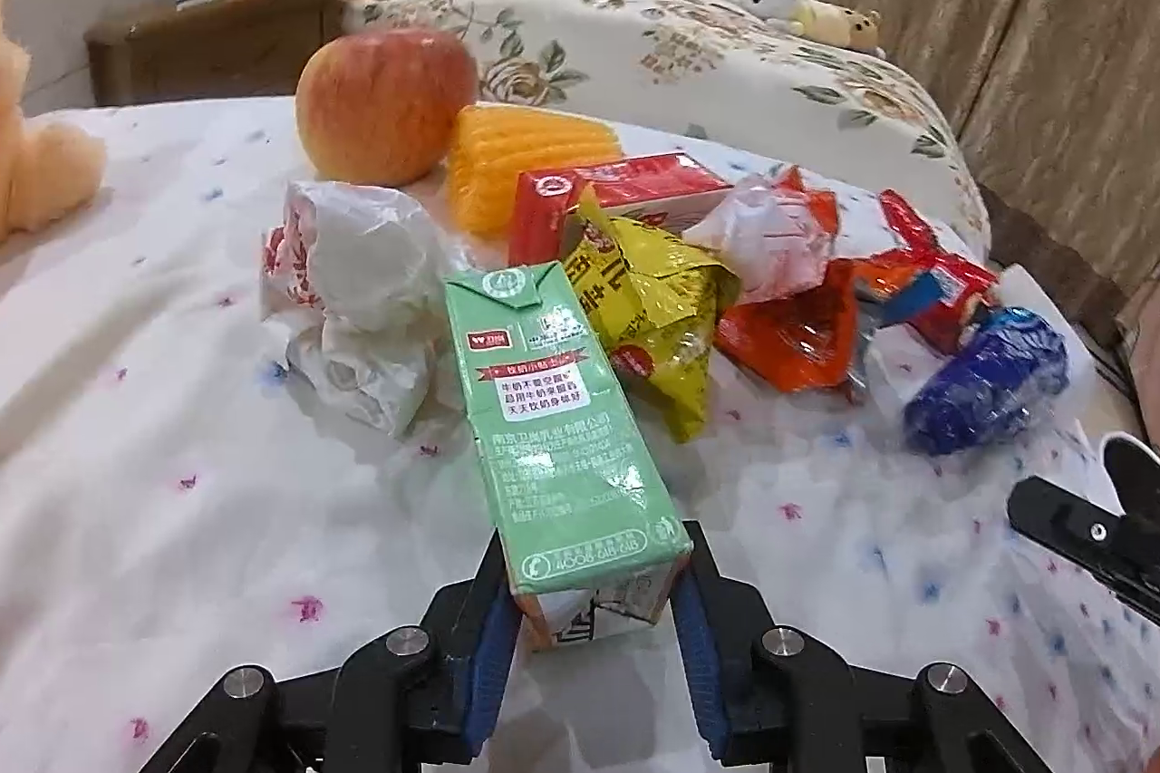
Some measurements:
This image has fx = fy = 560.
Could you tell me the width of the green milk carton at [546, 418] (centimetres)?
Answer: 3.1 centimetres.
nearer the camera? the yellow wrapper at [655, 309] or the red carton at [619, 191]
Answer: The yellow wrapper.
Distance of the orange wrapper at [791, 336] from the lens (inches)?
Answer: 7.5 inches.
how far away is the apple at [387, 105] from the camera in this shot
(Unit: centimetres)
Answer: 20.6 centimetres.
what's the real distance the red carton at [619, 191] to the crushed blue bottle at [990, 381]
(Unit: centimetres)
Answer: 15.2 centimetres.
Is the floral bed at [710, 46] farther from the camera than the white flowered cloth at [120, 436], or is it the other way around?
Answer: The floral bed.
